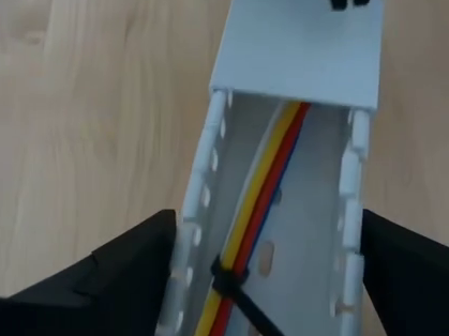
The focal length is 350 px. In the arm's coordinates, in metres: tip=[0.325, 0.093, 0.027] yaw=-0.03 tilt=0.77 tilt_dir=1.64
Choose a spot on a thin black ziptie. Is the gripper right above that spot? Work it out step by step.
Thin black ziptie: pixel (229, 280)
Going straight down, the gripper lands at: (270, 239)
Offset right in the picture ≈ -0.014 m
Offset up in the picture ≈ -0.015 m
Picture right, in the arm's axes = (cos(yaw), sin(yaw)) = (cos(-0.03), sin(-0.03)) = (1.000, -0.030)
Picture up, in the arm's axes = (-sin(yaw), cos(yaw)) = (0.030, 1.000)
Move = offset right × picture right + offset up × picture up = -0.014 × (1.000, -0.030) + (-0.015) × (0.030, 1.000) = (-0.014, -0.015) m
New position = tip + move = (0.325, 0.093) + (-0.014, -0.015) = (0.311, 0.078) m
Length of the move = √((-0.014)² + (-0.015)²) = 0.021 m
Lined up (within 0.02 m)? 0.021 ≥ 0.02, so no
